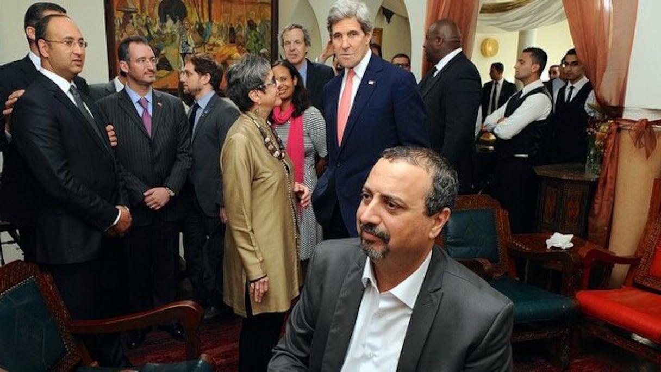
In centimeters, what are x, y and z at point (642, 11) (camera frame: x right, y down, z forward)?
(190, -107, 321)

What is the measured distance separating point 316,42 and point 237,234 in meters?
7.30

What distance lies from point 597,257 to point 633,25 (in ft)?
4.80

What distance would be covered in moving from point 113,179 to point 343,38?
1.24m

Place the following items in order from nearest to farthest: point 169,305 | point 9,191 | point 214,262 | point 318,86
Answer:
point 169,305 < point 9,191 < point 214,262 < point 318,86

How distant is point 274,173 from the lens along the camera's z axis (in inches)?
87.3

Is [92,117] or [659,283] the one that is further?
[659,283]

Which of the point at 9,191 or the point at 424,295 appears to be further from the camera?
the point at 9,191

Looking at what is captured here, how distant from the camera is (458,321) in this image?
4.40ft

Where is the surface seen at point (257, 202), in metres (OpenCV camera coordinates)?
(-0.31, 0.07, 2.20)

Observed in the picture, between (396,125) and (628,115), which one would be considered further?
(628,115)

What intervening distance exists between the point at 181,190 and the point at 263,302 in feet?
3.78

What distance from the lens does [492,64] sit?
301 inches

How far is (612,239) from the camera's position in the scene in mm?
3420

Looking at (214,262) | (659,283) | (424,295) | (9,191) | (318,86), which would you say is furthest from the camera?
(318,86)

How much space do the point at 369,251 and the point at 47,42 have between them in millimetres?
1728

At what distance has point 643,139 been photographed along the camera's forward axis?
319 centimetres

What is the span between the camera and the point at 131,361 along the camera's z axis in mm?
2840

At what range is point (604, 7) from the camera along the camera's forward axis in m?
3.31

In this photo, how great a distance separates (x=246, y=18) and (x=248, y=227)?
19.7 ft

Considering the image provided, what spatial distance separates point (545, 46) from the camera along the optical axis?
1089cm

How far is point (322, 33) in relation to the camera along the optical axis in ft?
25.8

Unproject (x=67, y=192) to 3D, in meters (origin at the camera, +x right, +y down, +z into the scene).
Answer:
(-1.08, 0.03, 2.17)
